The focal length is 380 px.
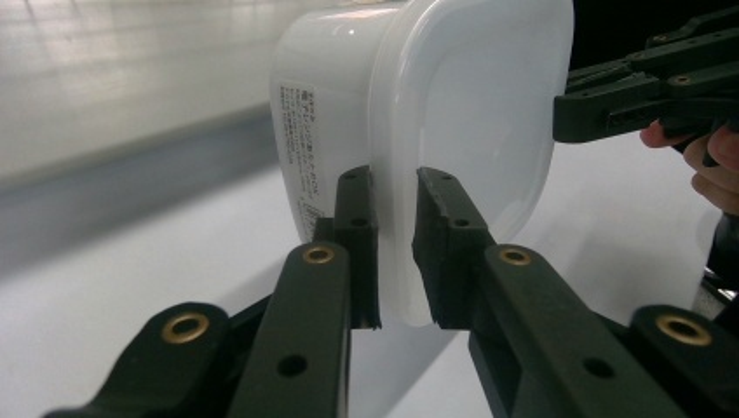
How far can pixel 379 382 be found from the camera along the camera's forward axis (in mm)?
182

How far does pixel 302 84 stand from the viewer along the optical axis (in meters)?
0.13

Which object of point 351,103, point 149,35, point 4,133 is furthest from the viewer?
point 149,35

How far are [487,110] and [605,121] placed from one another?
0.176 feet

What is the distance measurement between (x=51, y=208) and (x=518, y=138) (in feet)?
0.75

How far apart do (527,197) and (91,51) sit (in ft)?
0.90

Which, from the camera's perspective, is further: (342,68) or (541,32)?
(541,32)

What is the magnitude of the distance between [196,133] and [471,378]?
8.36 inches

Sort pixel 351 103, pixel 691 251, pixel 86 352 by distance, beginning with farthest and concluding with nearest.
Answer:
pixel 691 251 > pixel 86 352 > pixel 351 103

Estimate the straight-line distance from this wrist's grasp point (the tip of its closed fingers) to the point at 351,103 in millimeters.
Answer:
39

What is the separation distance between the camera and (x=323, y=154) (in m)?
0.14

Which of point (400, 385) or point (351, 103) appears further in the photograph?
point (400, 385)

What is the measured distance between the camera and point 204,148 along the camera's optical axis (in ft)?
0.77

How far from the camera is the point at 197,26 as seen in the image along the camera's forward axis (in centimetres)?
28.3

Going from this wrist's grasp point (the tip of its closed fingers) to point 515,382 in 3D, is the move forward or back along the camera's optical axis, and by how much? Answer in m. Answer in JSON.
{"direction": "back", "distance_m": 0.045}

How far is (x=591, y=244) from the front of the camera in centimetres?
29.8

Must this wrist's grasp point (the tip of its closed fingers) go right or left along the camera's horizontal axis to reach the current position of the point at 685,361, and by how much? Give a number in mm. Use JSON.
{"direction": "right", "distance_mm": 35}

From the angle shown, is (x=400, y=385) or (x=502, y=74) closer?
(x=502, y=74)

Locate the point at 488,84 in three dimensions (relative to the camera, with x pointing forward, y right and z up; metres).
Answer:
(0.160, 0.051, 0.053)

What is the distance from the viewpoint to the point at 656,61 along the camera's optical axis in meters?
0.18

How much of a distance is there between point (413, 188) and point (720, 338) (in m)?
0.08

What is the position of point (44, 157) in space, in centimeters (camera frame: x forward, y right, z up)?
(18.1, -15.7, 2.5)

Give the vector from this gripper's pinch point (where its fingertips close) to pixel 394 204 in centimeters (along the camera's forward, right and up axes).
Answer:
(0.4, -0.2, 0.3)

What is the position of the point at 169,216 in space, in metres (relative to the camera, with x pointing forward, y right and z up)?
(0.200, -0.106, -0.004)

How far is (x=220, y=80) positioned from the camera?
0.25 metres

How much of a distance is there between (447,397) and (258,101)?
211 mm

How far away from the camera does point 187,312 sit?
6.3cm
